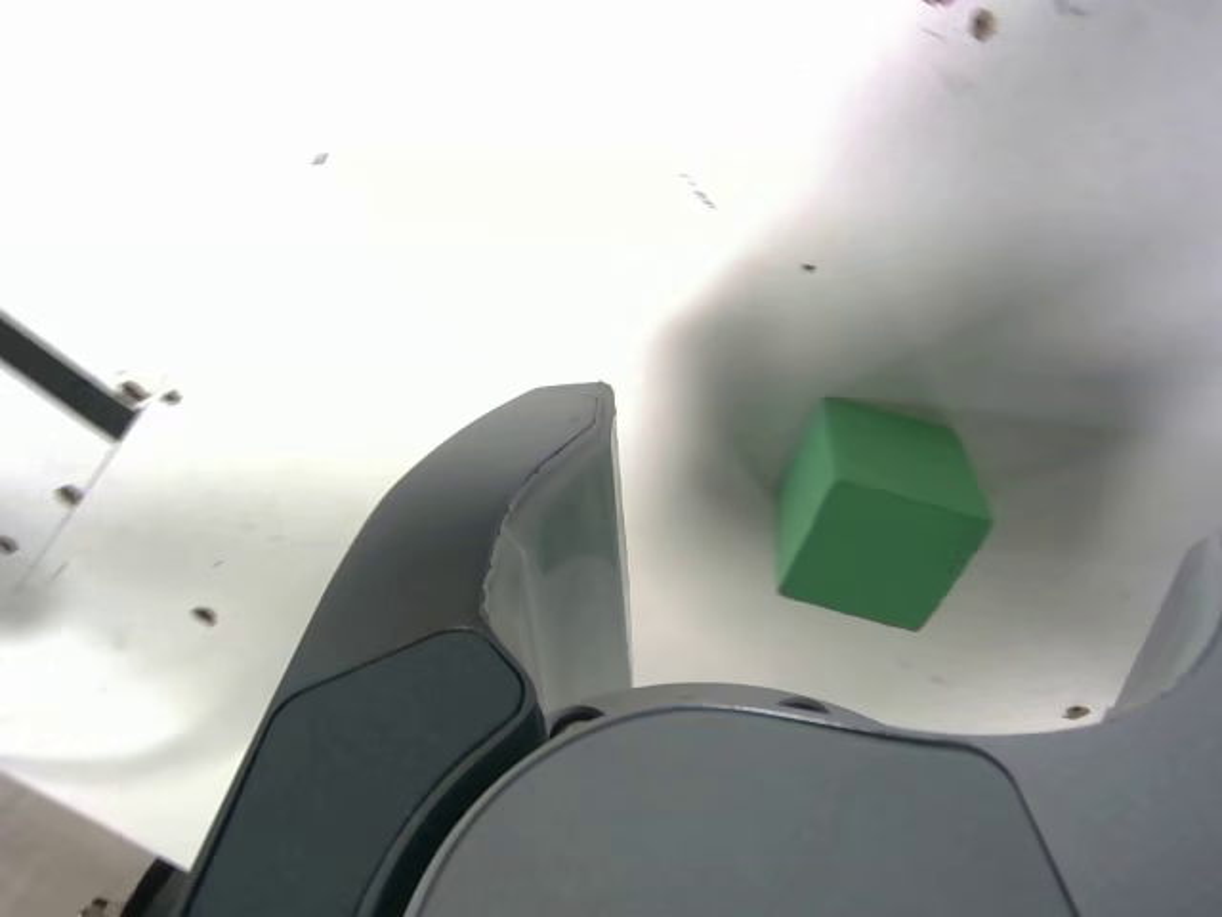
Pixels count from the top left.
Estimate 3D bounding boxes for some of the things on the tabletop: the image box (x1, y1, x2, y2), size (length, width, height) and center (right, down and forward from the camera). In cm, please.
green cube: [777, 399, 991, 630], [4.2, 4.2, 3.8], [6.9, 1.2, 20.0] cm

